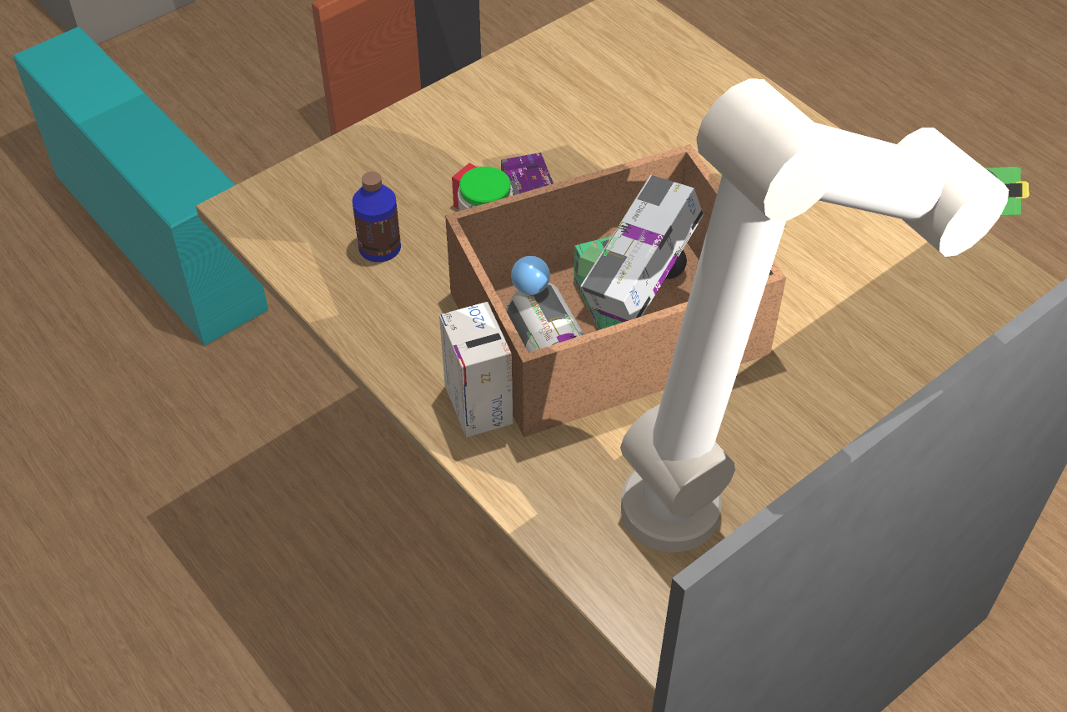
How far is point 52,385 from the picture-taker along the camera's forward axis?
10.487 ft

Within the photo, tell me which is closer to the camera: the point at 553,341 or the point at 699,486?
the point at 699,486

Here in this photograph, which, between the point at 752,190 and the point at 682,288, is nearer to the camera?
the point at 752,190

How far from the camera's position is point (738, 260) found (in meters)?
1.503

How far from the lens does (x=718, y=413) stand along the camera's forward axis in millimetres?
1700

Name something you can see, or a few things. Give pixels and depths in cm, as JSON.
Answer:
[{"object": "box", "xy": [477, 368], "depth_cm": 187.4}]

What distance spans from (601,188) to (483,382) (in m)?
0.391

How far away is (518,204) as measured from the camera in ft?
6.739

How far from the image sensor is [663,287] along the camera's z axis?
2.164m

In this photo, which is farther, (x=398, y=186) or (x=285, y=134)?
(x=285, y=134)

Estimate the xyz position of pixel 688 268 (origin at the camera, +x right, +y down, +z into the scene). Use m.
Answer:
(0.245, -0.139, 2.190)

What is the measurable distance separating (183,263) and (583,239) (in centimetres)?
122.4

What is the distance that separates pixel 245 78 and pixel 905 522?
8.441ft

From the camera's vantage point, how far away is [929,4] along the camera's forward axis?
4.101m

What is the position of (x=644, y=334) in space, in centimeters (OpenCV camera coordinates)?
(15.4, -2.9, 191.7)

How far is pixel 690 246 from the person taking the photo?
87.22 inches

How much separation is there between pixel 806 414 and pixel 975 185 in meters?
0.560

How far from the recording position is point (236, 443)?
10.145ft
